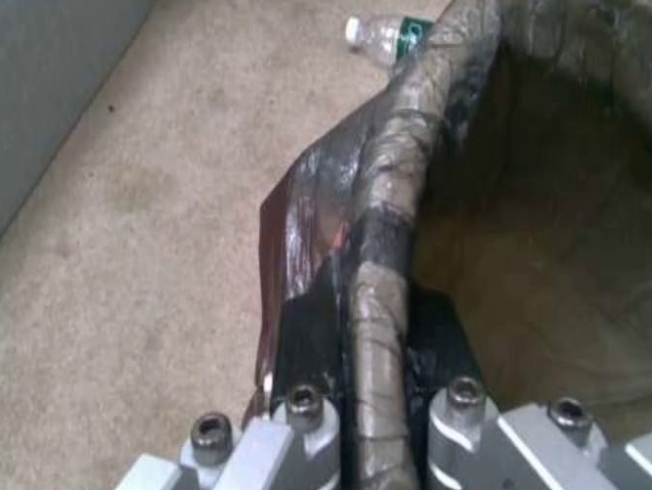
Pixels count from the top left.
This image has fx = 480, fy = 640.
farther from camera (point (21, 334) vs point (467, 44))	point (21, 334)
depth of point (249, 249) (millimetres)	573
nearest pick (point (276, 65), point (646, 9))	point (646, 9)
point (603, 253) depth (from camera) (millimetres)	208
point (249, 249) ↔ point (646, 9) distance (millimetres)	458
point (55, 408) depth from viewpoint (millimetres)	455
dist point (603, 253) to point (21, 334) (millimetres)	534
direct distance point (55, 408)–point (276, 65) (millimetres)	493
